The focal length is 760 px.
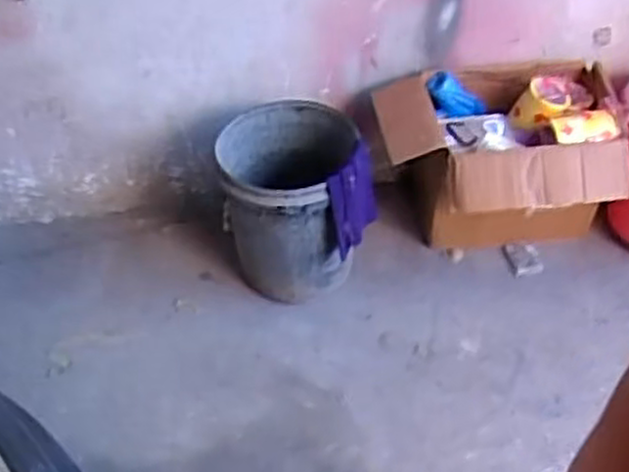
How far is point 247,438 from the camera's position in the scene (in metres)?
1.539

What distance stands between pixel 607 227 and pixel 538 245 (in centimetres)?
17.7

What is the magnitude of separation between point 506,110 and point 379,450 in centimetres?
87.3

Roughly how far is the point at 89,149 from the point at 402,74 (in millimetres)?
824

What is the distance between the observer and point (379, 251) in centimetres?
197.0

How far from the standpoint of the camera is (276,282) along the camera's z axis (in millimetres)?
1807

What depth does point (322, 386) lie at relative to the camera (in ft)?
5.376

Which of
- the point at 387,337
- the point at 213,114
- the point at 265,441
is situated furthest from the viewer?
the point at 213,114

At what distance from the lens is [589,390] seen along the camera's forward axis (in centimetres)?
154.1

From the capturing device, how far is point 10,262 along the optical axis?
1966 millimetres

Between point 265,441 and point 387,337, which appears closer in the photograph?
point 265,441

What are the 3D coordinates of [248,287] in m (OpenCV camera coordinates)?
(-0.162, 0.127, 1.865)

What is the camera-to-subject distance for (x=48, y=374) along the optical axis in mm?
1657

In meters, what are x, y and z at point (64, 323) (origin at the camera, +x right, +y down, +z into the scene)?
(-0.596, 0.208, 1.780)

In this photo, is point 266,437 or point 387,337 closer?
point 266,437

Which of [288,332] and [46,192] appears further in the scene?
[46,192]

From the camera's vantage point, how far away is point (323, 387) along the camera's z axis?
1.638 meters

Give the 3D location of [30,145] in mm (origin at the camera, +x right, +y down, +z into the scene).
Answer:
(-721, -230, 1899)

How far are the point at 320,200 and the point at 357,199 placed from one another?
0.106 m

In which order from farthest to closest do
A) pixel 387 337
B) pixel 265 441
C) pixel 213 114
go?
pixel 213 114 → pixel 387 337 → pixel 265 441

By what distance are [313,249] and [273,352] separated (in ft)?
0.837

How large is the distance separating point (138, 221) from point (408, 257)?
28.77 inches

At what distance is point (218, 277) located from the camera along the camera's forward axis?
75.81 inches
